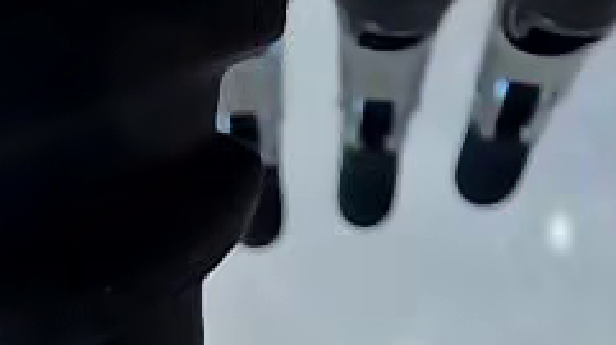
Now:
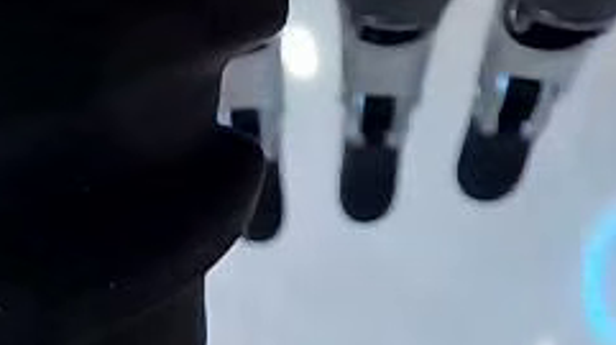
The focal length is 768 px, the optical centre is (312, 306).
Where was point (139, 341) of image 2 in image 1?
on the gripper
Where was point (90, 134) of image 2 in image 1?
on the gripper
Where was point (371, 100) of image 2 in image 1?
on the gripper
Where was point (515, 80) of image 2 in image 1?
on the gripper
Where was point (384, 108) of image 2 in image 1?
on the gripper
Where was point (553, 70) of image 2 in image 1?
on the gripper
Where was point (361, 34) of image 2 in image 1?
on the gripper
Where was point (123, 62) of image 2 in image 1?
on the gripper
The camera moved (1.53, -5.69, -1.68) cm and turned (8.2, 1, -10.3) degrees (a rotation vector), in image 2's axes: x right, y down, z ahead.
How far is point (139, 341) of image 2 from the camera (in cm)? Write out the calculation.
Match in image 1: it moves with the camera, so can't triangulate
Estimated depth: about 6.8 cm
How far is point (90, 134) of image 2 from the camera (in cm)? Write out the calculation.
Match in image 1: it moves with the camera, so can't triangulate
Estimated depth: about 5.5 cm
